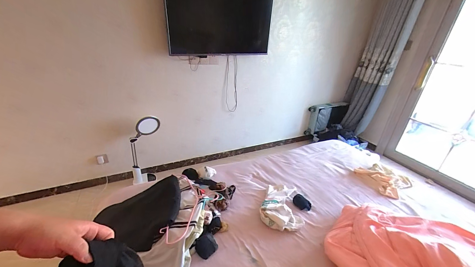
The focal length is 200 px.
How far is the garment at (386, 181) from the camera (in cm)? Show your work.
Endpoints: (353, 169), (412, 185)
True span: about 38.8 cm
Span in the image = sqrt((412 - 353)^2 + (185 - 169)^2) = 61 px
Depth = focal length * true span / span in the image = 200 * 38.8 / 61 = 127.2 cm
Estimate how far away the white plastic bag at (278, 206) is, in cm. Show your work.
Endpoints: (281, 185), (281, 231)
True span: about 23.6 cm
Span in the image = 231 - 185 = 46 px
Depth = focal length * true span / span in the image = 200 * 23.6 / 46 = 102.6 cm
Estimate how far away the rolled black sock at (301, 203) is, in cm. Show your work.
Endpoints: (293, 196), (310, 210)
True span: about 11.3 cm
Span in the image = sqrt((310 - 293)^2 + (210 - 196)^2) = 22 px
Depth = focal length * true span / span in the image = 200 * 11.3 / 22 = 102.7 cm
